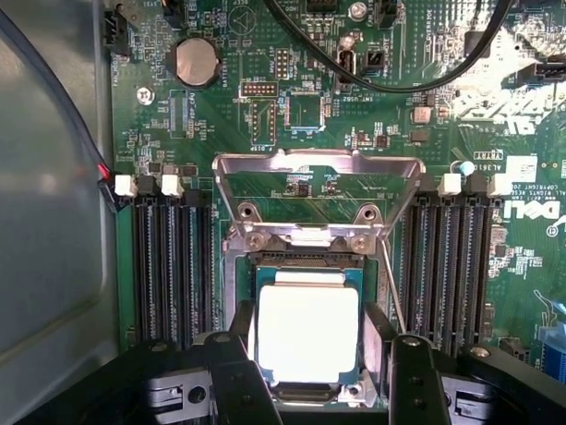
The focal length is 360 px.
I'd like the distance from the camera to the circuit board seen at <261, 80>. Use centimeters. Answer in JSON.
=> {"result_cm": 16.4}
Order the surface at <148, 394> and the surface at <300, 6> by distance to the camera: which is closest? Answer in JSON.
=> {"result": "surface at <148, 394>"}
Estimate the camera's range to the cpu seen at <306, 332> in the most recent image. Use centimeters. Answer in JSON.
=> {"result_cm": 14.9}
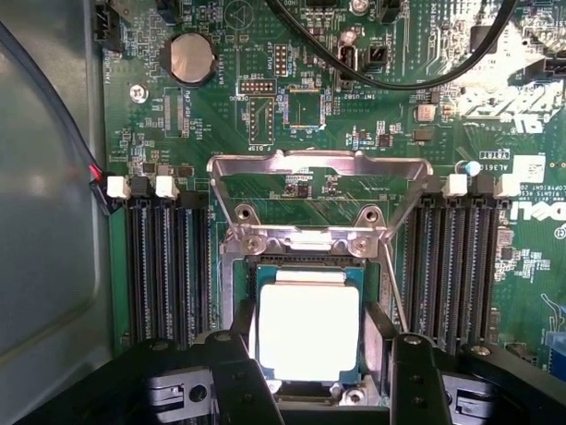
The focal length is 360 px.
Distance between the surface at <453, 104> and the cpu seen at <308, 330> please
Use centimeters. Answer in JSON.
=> {"result_cm": 11.3}
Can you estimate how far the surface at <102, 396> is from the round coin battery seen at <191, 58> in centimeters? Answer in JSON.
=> {"result_cm": 12.9}
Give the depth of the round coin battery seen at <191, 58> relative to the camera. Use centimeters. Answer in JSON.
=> {"result_cm": 15.3}
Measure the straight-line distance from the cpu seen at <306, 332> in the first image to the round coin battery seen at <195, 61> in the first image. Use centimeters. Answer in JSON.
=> {"result_cm": 12.6}
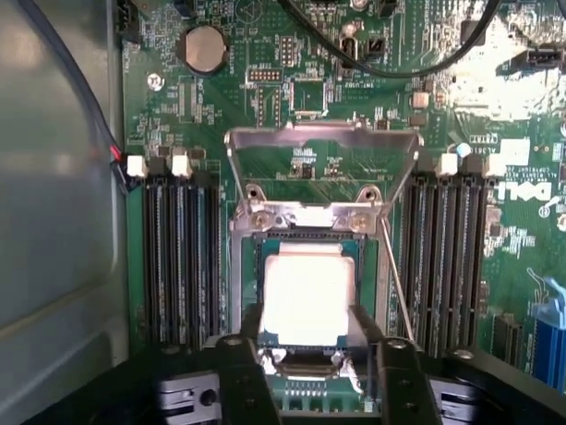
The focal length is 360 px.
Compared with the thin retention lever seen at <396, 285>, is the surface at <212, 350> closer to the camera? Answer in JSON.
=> {"result": true}
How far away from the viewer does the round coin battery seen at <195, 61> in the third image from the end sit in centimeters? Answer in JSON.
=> {"result_cm": 16.0}
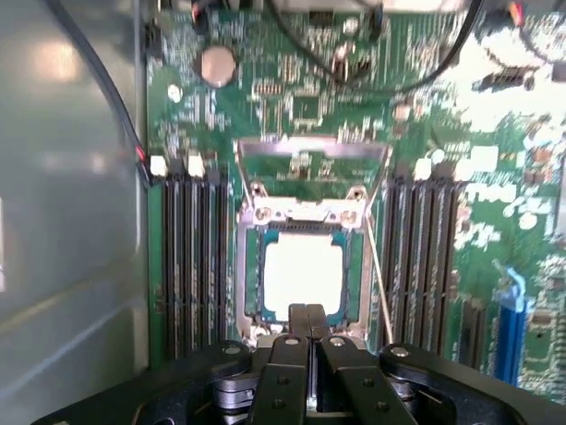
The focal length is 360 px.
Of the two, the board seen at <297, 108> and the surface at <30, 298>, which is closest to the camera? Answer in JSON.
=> {"result": "surface at <30, 298>"}
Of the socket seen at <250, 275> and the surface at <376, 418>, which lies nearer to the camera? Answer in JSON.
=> {"result": "surface at <376, 418>"}
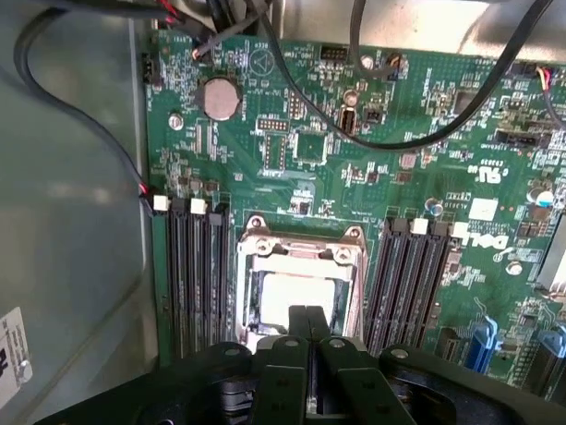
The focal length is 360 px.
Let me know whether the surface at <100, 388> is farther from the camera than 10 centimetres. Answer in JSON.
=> {"result": true}
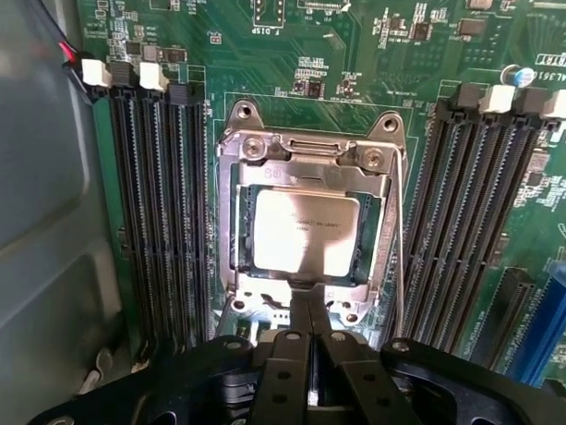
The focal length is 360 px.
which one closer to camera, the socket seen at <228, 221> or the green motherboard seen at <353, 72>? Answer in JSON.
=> {"result": "green motherboard"}
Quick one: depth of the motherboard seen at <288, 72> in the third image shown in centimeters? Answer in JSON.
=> {"result_cm": 17.1}
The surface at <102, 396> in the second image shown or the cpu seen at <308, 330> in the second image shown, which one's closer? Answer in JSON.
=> {"result": "surface at <102, 396> in the second image shown"}
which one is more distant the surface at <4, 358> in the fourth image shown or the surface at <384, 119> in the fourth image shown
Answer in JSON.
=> {"result": "surface at <384, 119> in the fourth image shown"}
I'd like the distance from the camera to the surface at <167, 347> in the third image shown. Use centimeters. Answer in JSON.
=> {"result_cm": 10.6}
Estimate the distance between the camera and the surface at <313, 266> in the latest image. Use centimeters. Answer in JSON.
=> {"result_cm": 16.2}
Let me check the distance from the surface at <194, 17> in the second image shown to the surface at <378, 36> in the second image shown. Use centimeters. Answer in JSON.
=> {"result_cm": 7.9}
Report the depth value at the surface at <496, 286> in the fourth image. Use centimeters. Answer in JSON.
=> {"result_cm": 20.5}
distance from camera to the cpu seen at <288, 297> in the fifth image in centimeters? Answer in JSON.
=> {"result_cm": 21.9}
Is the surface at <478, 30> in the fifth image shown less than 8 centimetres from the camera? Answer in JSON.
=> {"result": false}
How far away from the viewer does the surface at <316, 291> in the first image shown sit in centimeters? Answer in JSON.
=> {"result_cm": 14.8}
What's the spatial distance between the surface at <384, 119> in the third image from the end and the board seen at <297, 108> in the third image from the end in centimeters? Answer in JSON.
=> {"result_cm": 4.8}
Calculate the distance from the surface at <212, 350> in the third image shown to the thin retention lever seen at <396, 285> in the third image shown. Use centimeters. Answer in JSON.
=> {"result_cm": 10.4}
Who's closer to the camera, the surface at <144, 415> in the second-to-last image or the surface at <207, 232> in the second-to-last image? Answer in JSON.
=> {"result": "surface at <144, 415> in the second-to-last image"}
